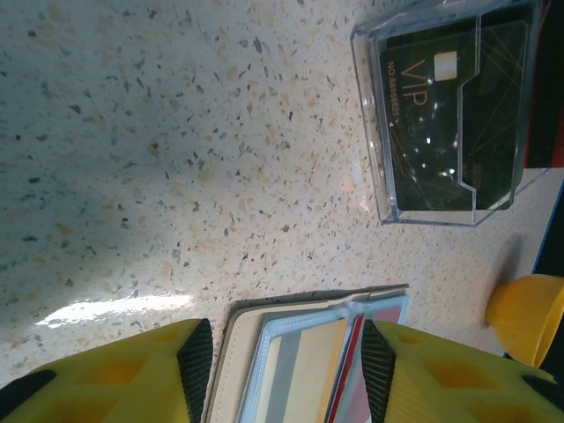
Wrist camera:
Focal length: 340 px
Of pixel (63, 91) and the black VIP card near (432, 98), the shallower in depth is pixel (63, 91).
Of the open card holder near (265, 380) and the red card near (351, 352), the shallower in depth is the open card holder.
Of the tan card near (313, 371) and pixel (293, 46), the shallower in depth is pixel (293, 46).
